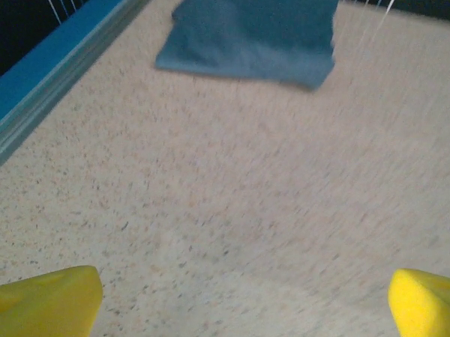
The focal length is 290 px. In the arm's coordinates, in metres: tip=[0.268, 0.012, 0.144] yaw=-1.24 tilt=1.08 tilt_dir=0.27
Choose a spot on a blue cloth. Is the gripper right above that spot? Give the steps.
Blue cloth: at (272, 38)
Going straight down, the gripper lands at: (223, 333)
Error right in the picture ≈ 0.042 m
Error up in the picture ≈ 0.298 m
Picture right, in the arm's axes = (cos(yaw), sin(yaw)) = (cos(-1.24), sin(-1.24)) = (0.325, -0.946)
Picture up, in the arm's axes = (-sin(yaw), cos(yaw)) = (0.946, 0.325)
Move = error right × picture right + error up × picture up = 0.042 × (0.325, -0.946) + 0.298 × (0.946, 0.325) = (0.296, 0.057) m
Goal = tip + move = (0.268, 0.012) + (0.296, 0.057) = (0.564, 0.069) m
Length of the move = √(0.296² + 0.057²) = 0.301 m
Lined up (within 0.02 m)? 0.301 ≥ 0.02, so no
